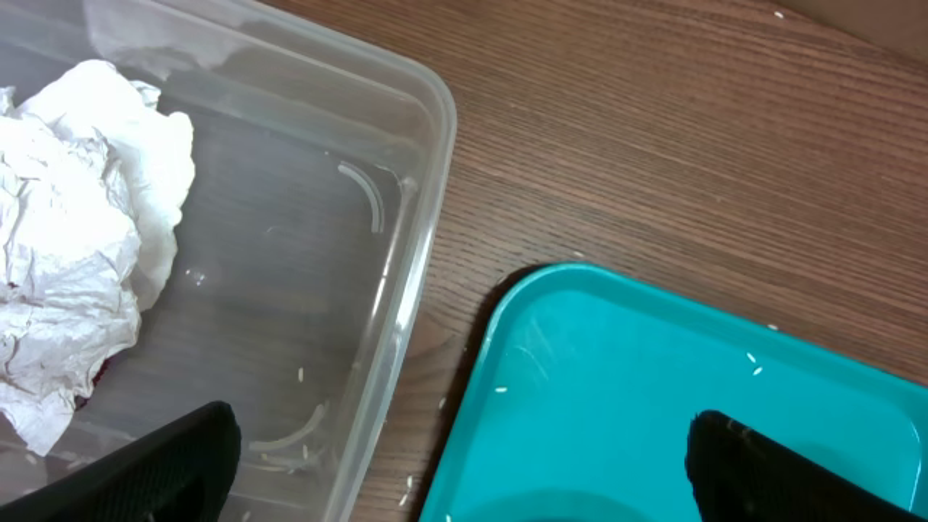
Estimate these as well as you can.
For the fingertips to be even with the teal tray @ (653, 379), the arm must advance 13.8 cm.
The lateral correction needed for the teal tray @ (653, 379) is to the right.
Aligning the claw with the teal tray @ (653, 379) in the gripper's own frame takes 10.6 cm right and 10.3 cm down.
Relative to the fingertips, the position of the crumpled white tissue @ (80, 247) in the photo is higher.
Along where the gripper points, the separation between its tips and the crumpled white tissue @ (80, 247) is 9.1 cm.
